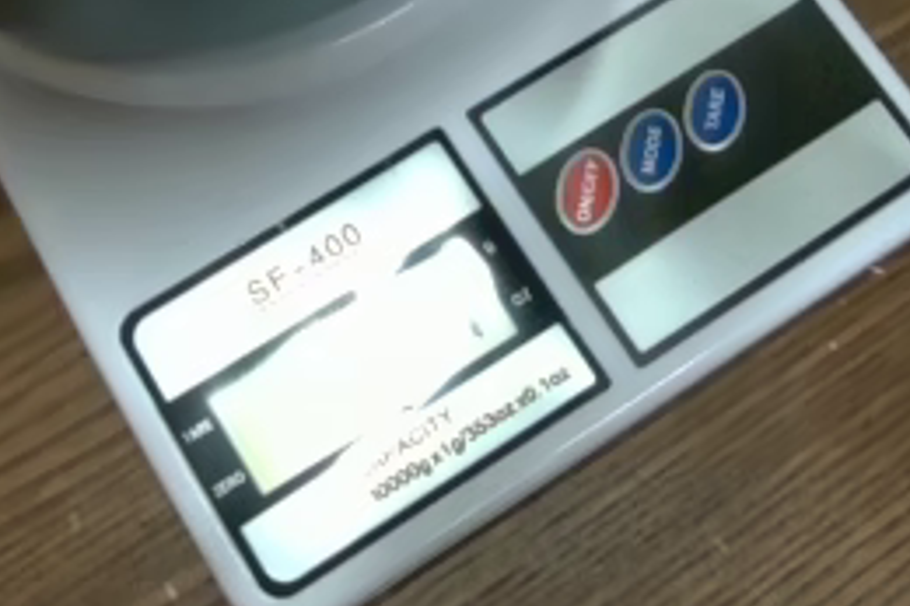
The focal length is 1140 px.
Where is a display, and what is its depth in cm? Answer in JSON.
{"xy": [365, 355], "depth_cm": 19.8}
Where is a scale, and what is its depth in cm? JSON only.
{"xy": [418, 232], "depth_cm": 20.4}
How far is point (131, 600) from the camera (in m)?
0.202
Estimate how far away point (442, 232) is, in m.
0.205
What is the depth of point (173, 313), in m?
0.200
